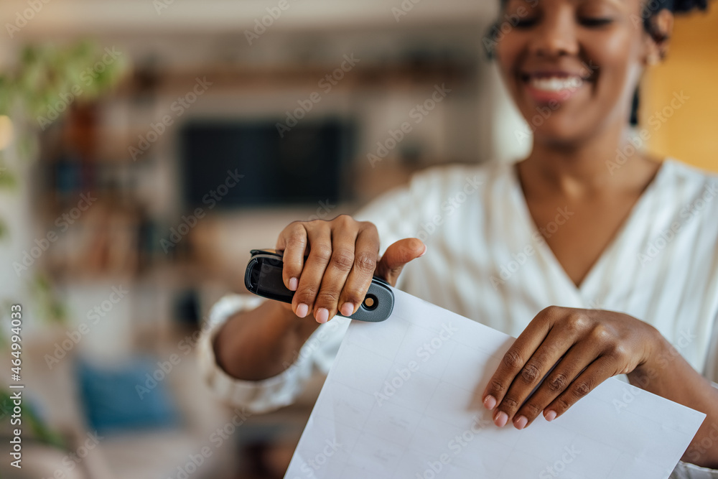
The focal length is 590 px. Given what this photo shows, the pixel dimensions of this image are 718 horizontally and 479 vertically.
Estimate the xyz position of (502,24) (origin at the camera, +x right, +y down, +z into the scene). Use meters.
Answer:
(0.23, -0.35, 0.96)

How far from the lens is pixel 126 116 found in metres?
4.31

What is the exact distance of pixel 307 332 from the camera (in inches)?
31.7

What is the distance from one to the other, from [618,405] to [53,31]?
177 inches

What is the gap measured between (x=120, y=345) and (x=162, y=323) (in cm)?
38

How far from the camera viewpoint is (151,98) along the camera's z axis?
13.9 ft

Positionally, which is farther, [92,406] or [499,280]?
[92,406]

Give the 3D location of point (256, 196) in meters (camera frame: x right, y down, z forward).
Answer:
(-0.75, -0.31, 4.29)

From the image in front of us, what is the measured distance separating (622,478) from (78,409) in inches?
82.2

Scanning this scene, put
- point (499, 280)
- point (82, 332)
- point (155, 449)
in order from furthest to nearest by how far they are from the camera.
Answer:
point (82, 332) → point (155, 449) → point (499, 280)

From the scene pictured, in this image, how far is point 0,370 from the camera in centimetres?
221

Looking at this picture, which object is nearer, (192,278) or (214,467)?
(214,467)

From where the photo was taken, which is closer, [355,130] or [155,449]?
[155,449]

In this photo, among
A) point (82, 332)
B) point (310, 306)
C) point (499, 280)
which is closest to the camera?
point (310, 306)

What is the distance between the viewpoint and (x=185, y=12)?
3973mm

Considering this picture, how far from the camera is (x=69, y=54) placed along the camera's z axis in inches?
34.5

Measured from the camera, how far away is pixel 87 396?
7.45 feet

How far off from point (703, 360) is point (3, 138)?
354 centimetres

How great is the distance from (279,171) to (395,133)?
883 millimetres

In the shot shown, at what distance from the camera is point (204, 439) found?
7.80ft

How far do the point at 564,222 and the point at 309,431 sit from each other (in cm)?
57

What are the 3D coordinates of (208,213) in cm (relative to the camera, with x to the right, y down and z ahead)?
(-111, -19, 432)

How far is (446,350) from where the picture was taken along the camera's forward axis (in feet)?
1.91
